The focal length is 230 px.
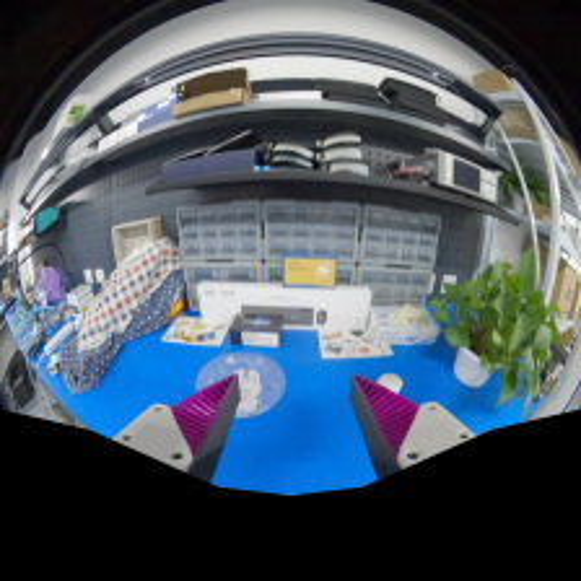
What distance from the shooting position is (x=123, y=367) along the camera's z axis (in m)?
0.484

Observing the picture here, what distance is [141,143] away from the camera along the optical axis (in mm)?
581

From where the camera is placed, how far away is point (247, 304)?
67.6cm

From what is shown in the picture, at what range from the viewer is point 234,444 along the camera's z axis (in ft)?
1.113

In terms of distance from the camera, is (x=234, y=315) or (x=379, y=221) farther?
(x=234, y=315)

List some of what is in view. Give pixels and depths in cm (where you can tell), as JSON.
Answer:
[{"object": "long white box", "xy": [281, 315], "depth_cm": 67.8}, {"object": "round pale-blue mouse mat", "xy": [268, 385], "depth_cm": 48.5}, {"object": "blue tabletop", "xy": [299, 437], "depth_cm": 36.2}, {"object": "green potted plant", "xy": [494, 317]}]

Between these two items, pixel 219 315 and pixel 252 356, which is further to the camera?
pixel 219 315

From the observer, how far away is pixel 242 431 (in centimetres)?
36.9

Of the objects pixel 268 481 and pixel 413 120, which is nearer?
pixel 268 481

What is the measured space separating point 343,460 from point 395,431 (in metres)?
0.335

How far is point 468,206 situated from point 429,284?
0.316 metres

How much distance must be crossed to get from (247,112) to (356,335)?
2.458ft

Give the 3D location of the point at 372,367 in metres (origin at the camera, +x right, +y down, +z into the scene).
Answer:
(0.209, 0.200, 0.537)

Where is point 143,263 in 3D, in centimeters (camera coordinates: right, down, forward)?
(-49.4, -8.9, 64.3)

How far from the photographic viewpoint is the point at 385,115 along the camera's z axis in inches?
17.78

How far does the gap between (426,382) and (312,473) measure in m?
0.360

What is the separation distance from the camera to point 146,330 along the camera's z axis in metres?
0.629

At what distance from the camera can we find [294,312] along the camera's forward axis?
26.59 inches
